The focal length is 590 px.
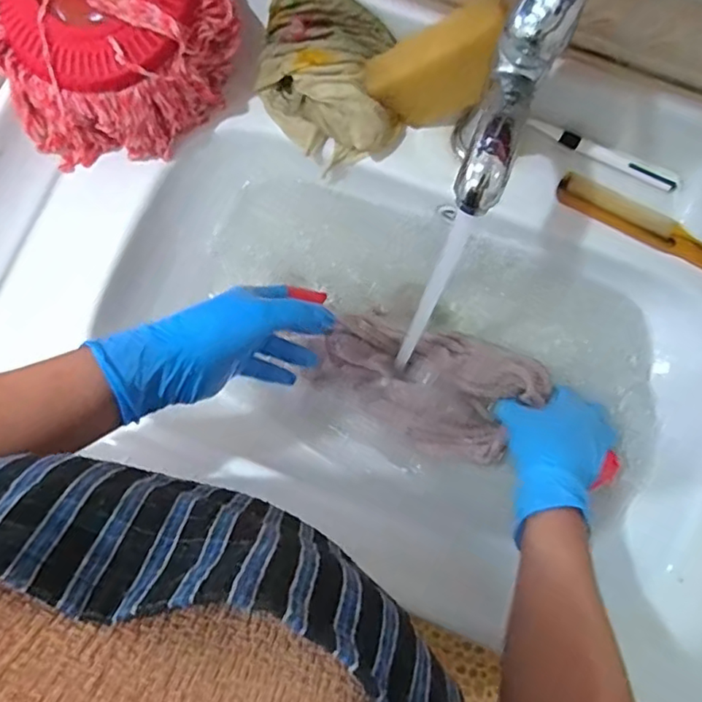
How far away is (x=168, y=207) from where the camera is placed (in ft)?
1.829

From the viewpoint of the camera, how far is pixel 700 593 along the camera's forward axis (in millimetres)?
485

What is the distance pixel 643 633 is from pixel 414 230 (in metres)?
0.403

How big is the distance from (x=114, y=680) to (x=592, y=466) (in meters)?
0.450

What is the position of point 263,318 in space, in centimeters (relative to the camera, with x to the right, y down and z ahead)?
(-5.9, -2.2, 40.1)

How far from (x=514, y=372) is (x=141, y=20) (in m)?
0.433

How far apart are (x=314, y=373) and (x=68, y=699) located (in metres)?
0.421

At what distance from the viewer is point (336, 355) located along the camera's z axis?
0.557m

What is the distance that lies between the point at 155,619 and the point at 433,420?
39.7 cm

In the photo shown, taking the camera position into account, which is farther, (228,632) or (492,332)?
(492,332)

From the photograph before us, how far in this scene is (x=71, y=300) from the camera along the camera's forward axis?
21.04 inches

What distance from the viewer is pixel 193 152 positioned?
1.816 ft

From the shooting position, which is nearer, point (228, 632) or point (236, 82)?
point (228, 632)

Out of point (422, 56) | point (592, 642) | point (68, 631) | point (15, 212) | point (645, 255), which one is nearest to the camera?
point (68, 631)

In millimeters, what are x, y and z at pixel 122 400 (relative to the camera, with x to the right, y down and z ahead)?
(-139, 30, 358)

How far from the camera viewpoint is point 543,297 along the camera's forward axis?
58.6 centimetres

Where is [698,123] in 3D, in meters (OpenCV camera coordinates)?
(0.296, -0.194, 0.502)

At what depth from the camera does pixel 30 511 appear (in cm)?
20.5

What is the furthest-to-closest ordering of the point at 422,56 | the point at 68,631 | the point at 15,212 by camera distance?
the point at 15,212
the point at 422,56
the point at 68,631

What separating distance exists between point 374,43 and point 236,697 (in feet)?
1.666

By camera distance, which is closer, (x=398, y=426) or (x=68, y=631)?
(x=68, y=631)

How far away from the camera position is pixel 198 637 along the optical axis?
194 millimetres

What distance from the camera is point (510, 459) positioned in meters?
0.541
